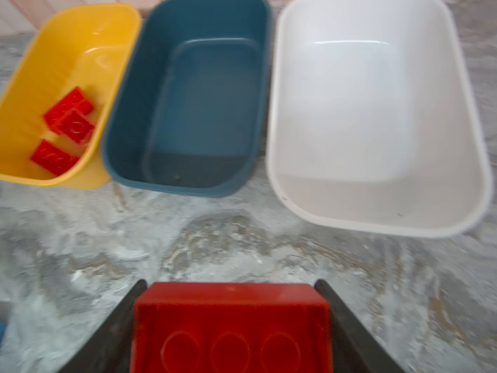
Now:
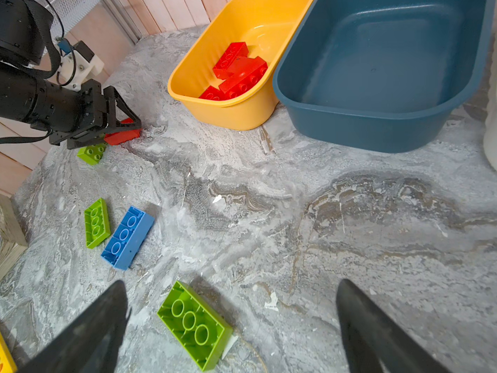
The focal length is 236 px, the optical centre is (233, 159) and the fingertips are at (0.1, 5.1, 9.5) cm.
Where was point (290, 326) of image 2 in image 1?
out of view
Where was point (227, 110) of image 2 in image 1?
[59, 182]
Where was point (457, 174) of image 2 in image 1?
[265, 206]
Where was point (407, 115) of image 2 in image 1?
[215, 188]
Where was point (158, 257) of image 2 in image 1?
[19, 364]
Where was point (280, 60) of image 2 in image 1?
[108, 121]
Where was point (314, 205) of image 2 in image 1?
[168, 259]
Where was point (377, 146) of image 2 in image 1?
[209, 192]
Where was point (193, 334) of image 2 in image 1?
out of view
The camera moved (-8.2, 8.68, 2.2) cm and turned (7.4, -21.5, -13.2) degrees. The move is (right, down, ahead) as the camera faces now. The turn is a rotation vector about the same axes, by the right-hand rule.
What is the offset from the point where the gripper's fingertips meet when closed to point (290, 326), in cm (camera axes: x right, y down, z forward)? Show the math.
In image 1: out of view, so can't triangulate
Estimated depth ≈ 19.5 cm
Right of the camera ≈ 4.8 cm
Down from the camera ≈ 12.9 cm
From the fingertips = (right, down, depth) - fingertips = (4.8, 12.9, 19.5) - (0.1, 5.1, 9.5) = (4.7, 7.8, 10.0) cm
Between the fingers? no
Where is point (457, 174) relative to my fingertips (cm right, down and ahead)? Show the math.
In image 1: (265, 206)
Lens distortion: small
Without the rotation = (265, 206) rotated by (-7.4, 21.5, 13.2) degrees = (349, 266)
Parallax in x = 349 - 457 = -108 px
Pixels from centre = 349 - 233 = 116 px
Depth = (focal length * move right - pixels from centre * move ahead) / parallax = (236 * (-8.2) - 116 * 2.2) / (-108) = (-1935.2 - 255.2) / (-108) = -2190.4 / (-108) = 20.3 cm
Right of the camera ≈ 19.4 cm
Down from the camera ≈ 1.2 cm
From the fingertips = (right, down, depth) - fingertips = (19.4, 1.2, 20.3) - (0.1, 5.1, 9.5) = (19.3, -3.9, 10.8) cm
Between the fingers? no
